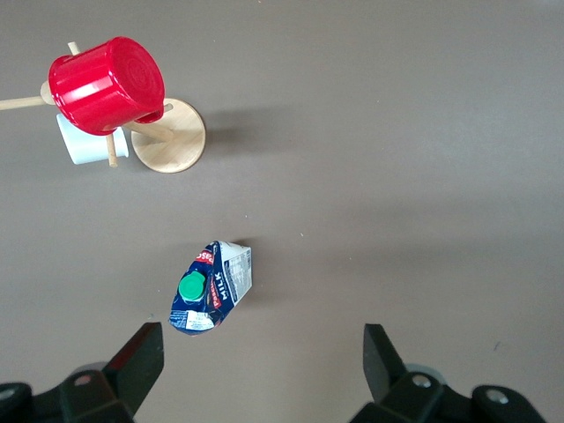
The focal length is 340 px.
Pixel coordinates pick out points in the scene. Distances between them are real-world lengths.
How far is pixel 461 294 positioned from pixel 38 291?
762mm

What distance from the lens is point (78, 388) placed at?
0.330ft

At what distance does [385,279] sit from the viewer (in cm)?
60.1

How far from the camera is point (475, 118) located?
57.1cm

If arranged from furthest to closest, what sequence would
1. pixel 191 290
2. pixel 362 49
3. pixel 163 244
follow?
pixel 163 244 → pixel 362 49 → pixel 191 290

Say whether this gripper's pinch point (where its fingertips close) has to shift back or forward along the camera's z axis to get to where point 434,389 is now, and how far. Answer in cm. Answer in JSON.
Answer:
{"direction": "back", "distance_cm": 6.3}

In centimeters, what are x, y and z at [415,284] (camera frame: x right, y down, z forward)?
(23.0, 12.1, 60.0)

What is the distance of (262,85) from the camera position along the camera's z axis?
576mm

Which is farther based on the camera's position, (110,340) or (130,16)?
(110,340)

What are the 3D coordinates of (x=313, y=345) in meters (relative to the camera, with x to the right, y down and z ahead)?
(0.051, 0.236, 0.615)

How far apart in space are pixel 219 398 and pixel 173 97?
54.8 cm

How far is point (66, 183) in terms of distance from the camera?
0.599 m

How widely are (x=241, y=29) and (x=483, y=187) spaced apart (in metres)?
0.490

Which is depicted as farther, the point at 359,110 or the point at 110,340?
the point at 110,340

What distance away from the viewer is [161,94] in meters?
0.323

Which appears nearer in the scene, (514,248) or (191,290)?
(191,290)

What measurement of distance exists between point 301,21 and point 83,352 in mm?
706

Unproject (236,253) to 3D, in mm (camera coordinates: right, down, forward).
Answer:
(-74, 58, 526)

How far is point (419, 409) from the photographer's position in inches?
3.58

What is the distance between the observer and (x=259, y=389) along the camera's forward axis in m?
0.626

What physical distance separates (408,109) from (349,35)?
0.158 meters

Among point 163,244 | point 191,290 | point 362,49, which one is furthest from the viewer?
point 163,244

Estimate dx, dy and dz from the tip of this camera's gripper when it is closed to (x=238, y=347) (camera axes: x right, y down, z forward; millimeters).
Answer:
(-74, 178, 455)

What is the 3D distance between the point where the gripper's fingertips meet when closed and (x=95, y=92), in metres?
0.248

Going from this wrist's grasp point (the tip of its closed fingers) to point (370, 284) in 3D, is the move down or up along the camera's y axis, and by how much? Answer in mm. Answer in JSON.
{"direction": "down", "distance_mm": 59}

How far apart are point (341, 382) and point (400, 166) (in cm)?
40.0

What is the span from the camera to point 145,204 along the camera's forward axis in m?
0.599
